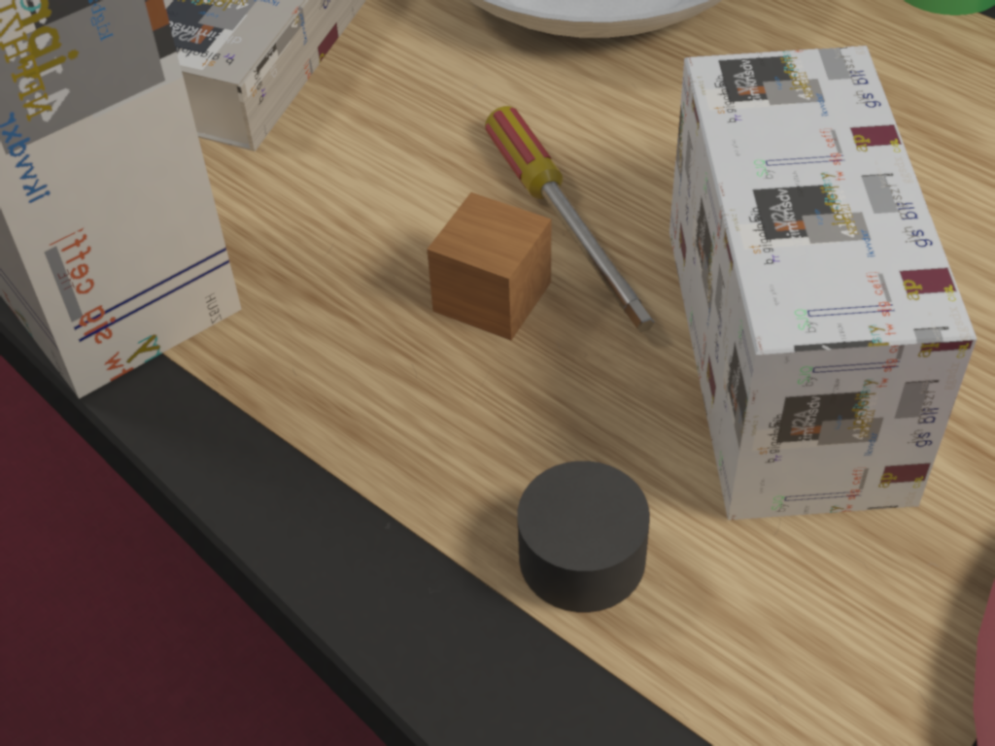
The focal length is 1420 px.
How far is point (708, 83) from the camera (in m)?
0.46
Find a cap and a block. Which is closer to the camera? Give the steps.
Cap: pixel (583, 536), depth ≈ 41.4 cm
Block: pixel (490, 265), depth ≈ 47.5 cm
Depths: 41.4 < 47.5
Answer: cap
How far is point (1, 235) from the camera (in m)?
0.44
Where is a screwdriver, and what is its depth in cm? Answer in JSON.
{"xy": [547, 186], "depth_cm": 52.9}
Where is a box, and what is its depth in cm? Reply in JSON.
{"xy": [811, 285], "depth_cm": 39.7}
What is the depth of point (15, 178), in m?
0.41
